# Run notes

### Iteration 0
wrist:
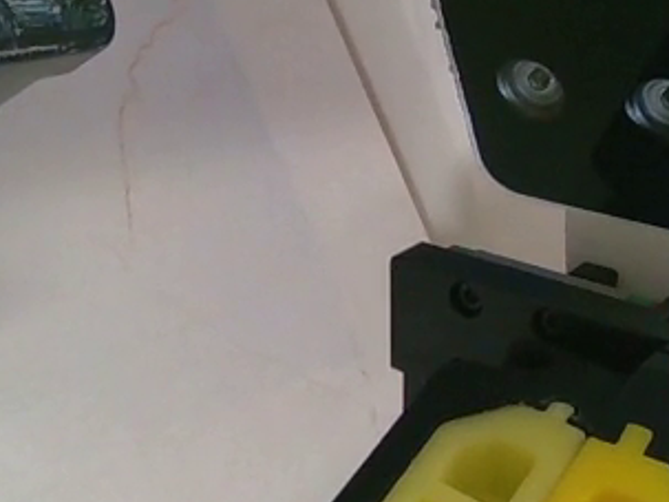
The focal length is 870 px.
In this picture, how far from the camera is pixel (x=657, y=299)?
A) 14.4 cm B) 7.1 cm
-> A) 14.4 cm
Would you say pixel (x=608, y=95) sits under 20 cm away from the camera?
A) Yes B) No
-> A) Yes
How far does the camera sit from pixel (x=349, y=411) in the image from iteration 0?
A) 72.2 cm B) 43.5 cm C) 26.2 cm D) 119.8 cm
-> B) 43.5 cm

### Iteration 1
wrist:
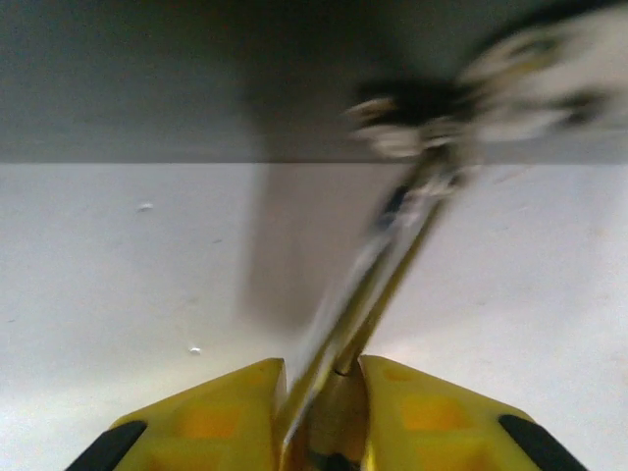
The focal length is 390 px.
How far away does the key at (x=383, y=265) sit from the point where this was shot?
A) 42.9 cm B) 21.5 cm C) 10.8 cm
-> C) 10.8 cm

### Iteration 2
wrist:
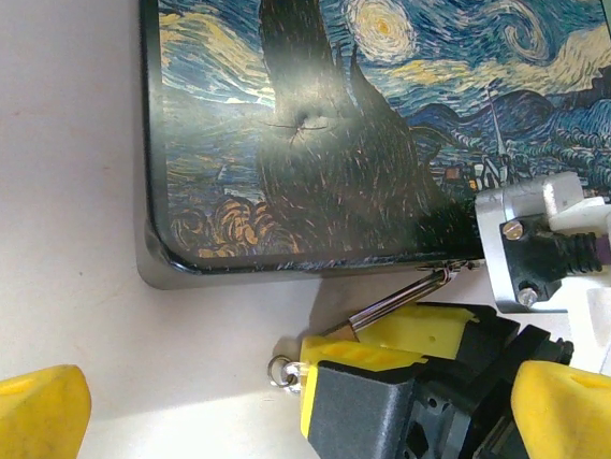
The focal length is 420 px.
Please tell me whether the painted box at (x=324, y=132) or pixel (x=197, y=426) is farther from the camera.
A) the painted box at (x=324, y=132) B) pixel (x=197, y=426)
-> B) pixel (x=197, y=426)
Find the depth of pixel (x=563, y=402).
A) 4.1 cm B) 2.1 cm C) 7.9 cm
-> C) 7.9 cm

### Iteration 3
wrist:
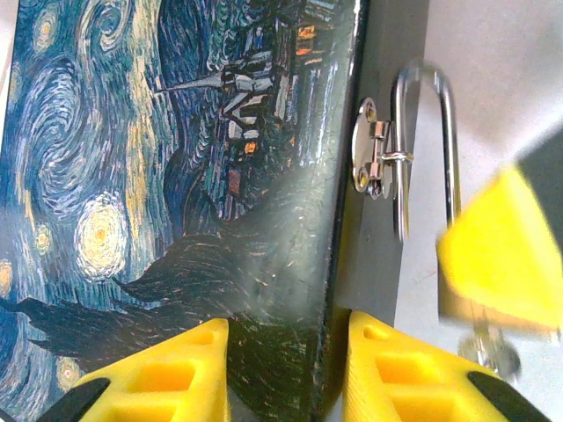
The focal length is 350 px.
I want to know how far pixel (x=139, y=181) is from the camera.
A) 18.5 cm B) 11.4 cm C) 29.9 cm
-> B) 11.4 cm
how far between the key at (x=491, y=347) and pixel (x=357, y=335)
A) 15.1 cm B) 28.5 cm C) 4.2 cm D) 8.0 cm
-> D) 8.0 cm
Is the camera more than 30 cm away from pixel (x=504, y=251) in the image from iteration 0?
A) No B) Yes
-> B) Yes
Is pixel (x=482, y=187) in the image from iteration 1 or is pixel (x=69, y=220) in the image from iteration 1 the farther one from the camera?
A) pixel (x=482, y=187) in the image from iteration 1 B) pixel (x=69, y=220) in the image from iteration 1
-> A) pixel (x=482, y=187) in the image from iteration 1

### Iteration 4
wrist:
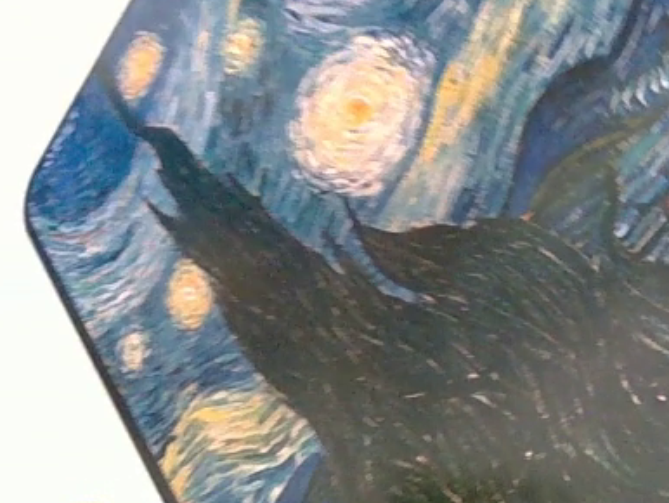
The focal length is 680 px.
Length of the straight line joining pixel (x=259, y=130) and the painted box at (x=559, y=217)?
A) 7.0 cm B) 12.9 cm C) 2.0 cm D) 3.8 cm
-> A) 7.0 cm
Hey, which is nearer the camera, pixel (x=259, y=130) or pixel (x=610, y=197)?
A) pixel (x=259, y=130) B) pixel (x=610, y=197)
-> B) pixel (x=610, y=197)
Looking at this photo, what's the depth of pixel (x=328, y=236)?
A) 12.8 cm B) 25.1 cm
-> A) 12.8 cm
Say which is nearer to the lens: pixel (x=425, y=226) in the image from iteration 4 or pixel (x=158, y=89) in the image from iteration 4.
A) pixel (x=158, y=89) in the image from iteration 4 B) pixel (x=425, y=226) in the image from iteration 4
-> B) pixel (x=425, y=226) in the image from iteration 4

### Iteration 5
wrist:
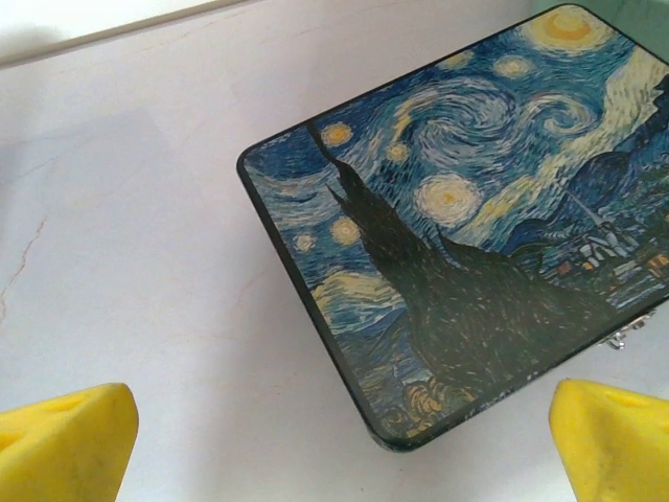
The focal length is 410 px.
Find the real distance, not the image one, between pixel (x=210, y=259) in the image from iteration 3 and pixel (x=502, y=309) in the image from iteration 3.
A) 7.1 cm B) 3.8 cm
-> A) 7.1 cm
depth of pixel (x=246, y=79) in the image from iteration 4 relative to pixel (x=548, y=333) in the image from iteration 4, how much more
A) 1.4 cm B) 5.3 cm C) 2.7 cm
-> B) 5.3 cm
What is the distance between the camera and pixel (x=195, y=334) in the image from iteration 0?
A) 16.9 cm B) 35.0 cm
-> B) 35.0 cm
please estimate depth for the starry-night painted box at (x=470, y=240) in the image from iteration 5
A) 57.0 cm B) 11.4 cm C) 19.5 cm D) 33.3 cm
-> C) 19.5 cm
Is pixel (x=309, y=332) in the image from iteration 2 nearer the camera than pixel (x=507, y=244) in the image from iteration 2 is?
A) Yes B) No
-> B) No
